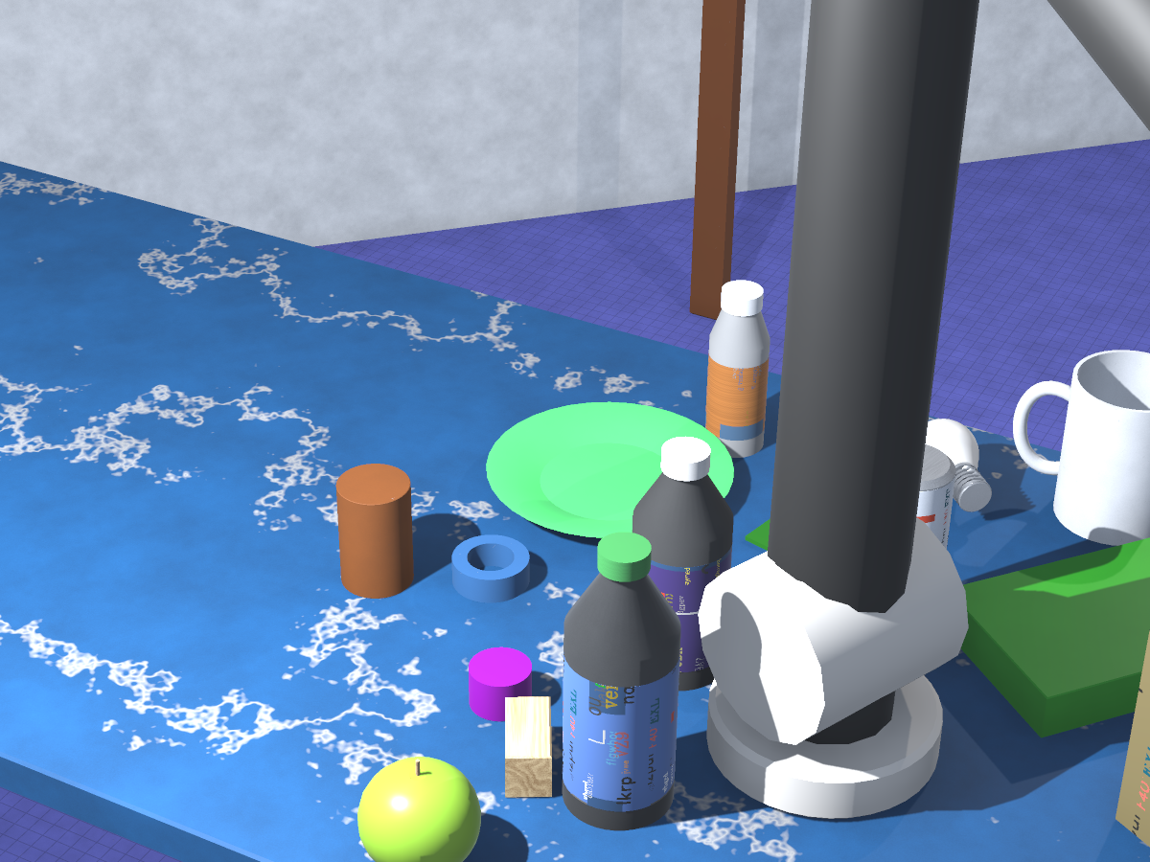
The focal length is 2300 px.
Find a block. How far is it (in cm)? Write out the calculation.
Location: (528, 747)
Opposite edges: (528, 697), (528, 796)
Apparent size = 796 - 697 = 99 px
Actual size ≈ 6.2 cm
Distance = focal length × actual size / apparent size = 2300 × 6.2 / 99 = 144.0 cm
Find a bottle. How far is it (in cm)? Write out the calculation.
Location: (738, 370)
Opposite edges: (733, 457), (742, 281)
Apparent size = √((742 - 733)² + (457 - 281)²) = 176 px
Actual size ≈ 13.4 cm
Distance = focal length × actual size / apparent size = 2300 × 13.4 / 176 = 175.1 cm
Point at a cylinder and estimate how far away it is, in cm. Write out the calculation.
Location: (375, 531)
Opposite edges: (372, 463), (377, 597)
Apparent size = √((377 - 372)² + (597 - 463)²) = 134 px
Actual size ≈ 9.0 cm
Distance = focal length × actual size / apparent size = 2300 × 9.0 / 134 = 154.5 cm
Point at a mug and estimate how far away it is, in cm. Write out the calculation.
Location: (1099, 446)
Opposite edges: (1081, 360), (1081, 536)
Apparent size = 536 - 360 = 176 px
Actual size ≈ 12.3 cm
Distance = focal length × actual size / apparent size = 2300 × 12.3 / 176 = 160.7 cm
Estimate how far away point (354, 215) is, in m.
3.85
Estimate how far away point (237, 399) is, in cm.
175.0
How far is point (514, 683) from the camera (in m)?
1.42
